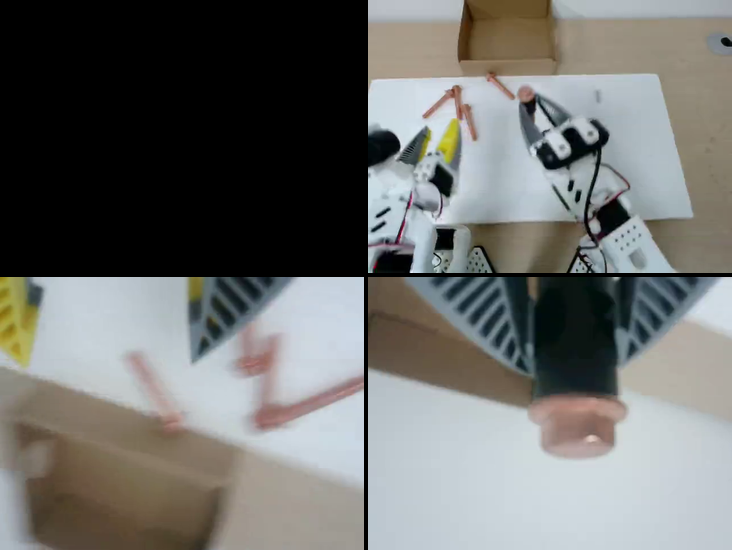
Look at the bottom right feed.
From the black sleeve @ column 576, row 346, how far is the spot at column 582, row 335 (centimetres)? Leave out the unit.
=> 0.5
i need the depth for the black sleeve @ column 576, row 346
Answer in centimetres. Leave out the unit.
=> 10.5
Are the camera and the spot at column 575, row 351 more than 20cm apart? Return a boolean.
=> False
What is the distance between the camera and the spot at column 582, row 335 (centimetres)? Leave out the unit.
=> 10.6
